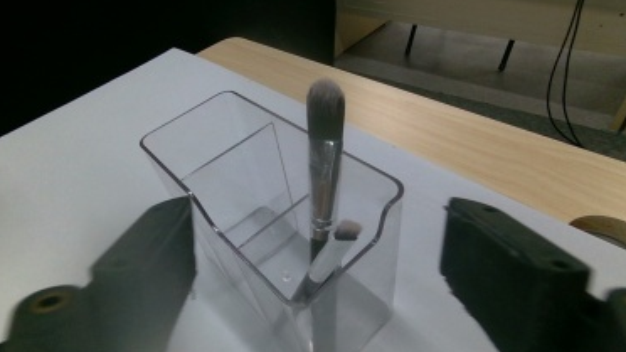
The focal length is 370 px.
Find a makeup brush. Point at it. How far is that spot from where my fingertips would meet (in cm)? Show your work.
Where the fingertips would meet: pixel (314, 217), depth ~ 11.2 cm
Makeup brush: pixel (323, 100), depth ~ 15.0 cm
Ahead = object depth - fingertip depth = 15.0 - 11.2 = 3.8 cm
Right of the fingertips ~ 0.7 cm
Down from the fingertips ~ -4.6 cm
Straight-line distance = sqrt(ahead**2 + right**2 + down**2) = sqrt(3.8**2 + 0.7**2 + (-4.6)**2) = 6.0 cm
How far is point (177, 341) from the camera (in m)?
0.220
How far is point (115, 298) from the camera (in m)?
0.064
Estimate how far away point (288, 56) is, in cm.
50.5
